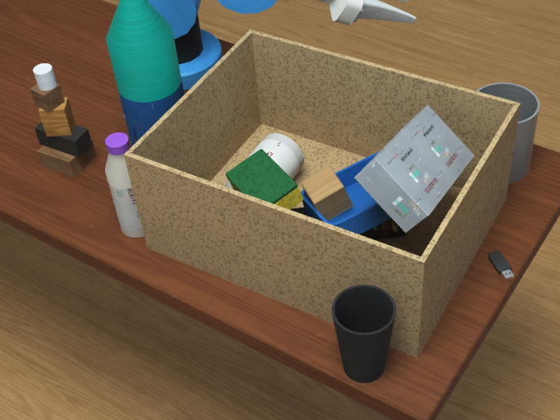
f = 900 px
For this image, determine the depth of the box at x=415, y=169. In centimeters, please.
approximately 105.2 cm
For this image, determine the depth of the cube at x=47, y=97. In centimeters, please.
approximately 125.9 cm
For this image, determine the depth of the cup at x=363, y=317. In centimeters, please.
approximately 104.6 cm
For this image, determine the depth of the block at x=58, y=120. In centimeters, please.
approximately 128.8 cm
For this image, determine the depth of the spot at pixel x=359, y=349. In centimeters, please.
approximately 99.1 cm
